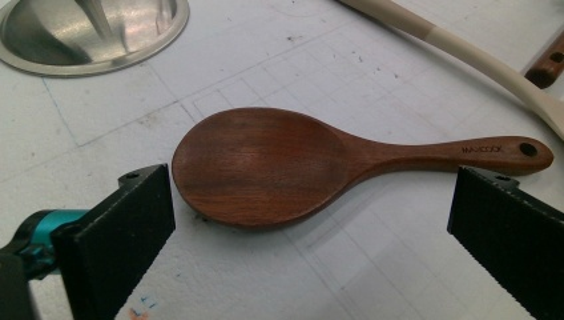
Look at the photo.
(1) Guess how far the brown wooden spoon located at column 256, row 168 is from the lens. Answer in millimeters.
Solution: The estimated depth of the brown wooden spoon located at column 256, row 168 from the camera is 153 millimeters.
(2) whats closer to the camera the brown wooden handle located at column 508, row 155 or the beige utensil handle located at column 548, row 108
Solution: Between the brown wooden handle located at column 508, row 155 and the beige utensil handle located at column 548, row 108, the one that comes first in depth is the brown wooden handle.
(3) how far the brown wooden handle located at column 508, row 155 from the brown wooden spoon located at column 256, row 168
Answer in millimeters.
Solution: The vector from the brown wooden handle located at column 508, row 155 to the brown wooden spoon located at column 256, row 168 has a length of 144 millimeters.
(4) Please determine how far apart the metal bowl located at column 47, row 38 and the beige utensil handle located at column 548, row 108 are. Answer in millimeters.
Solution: Straight-line distance, the metal bowl located at column 47, row 38 to the beige utensil handle located at column 548, row 108: 354 millimeters.
